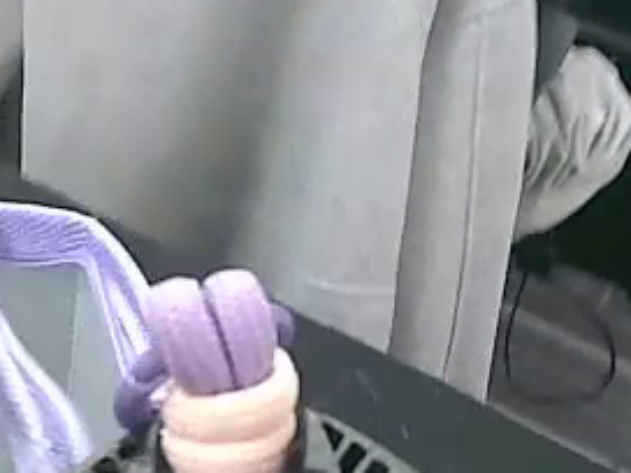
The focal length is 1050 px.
Let me know the depth of the spot at 421,277.
approx. 64.3 centimetres

If you measured straight from the spot at 353,184 to the spot at 381,107 with a ruler, what would you get?
approx. 4.7 centimetres

Determine the distance from the spot at 172,188 to the spot at 300,188.
approx. 8.1 centimetres

Calculate the distance from the spot at 49,140 to the spot at 240,318.
approx. 54.6 centimetres

What's the camera depth reading for the spot at 353,184?
approx. 60.7 centimetres

